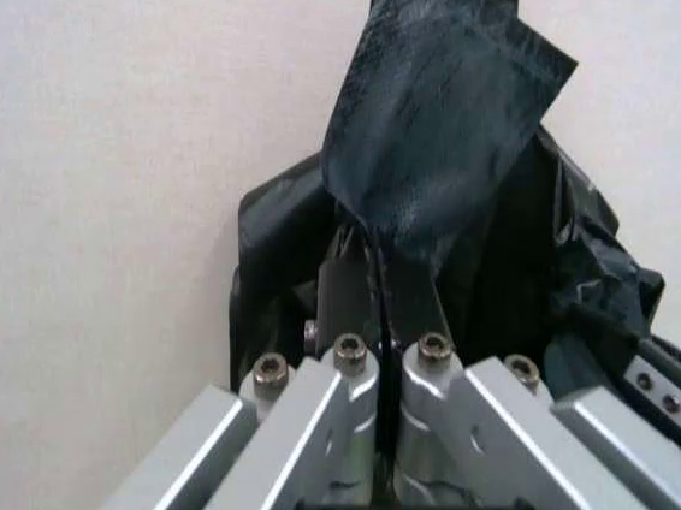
Camera-to-point (149,224) range?
Roughly 22.9cm from the viewpoint.
Depth estimate for point (58,283), please.
22.6cm.
What's the 3D distance point (149,224) to point (208,69)?
I'd say 7.7cm.
Find the distance between point (16,282) and the camera.
Roughly 21.9cm from the viewpoint.
Is it point (261,220) or point (212,357) that's closer to the camera?
Point (261,220) is in front.
what depth is point (137,183) at
Estimated at 22.1cm.
How much distance separates the camera from point (208,69)?
That's 21.2cm.
